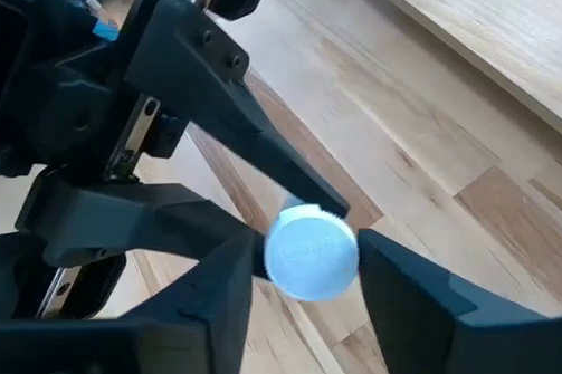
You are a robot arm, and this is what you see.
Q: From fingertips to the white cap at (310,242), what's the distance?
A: Estimated at 0.007m.
